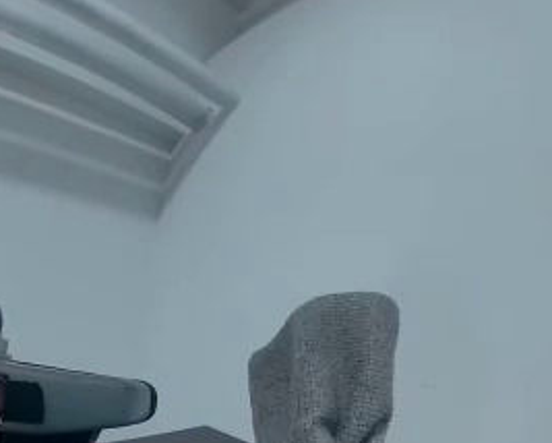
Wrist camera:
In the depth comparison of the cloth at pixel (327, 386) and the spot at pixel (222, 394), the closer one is the cloth at pixel (327, 386).
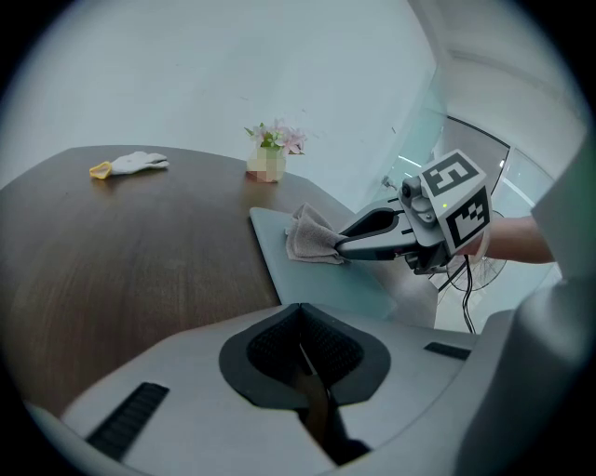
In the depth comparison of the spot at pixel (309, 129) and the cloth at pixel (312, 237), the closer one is the cloth at pixel (312, 237).
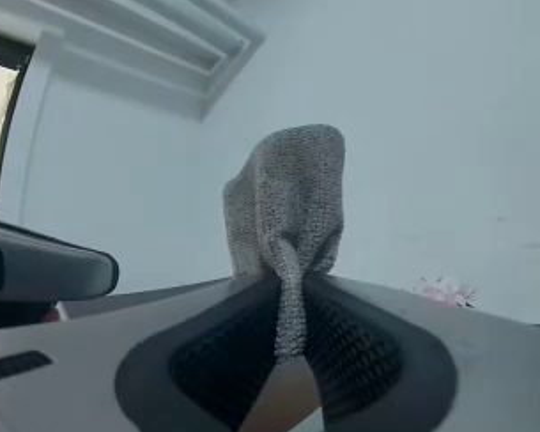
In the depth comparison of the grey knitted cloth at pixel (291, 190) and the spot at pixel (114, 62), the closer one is the grey knitted cloth at pixel (291, 190).
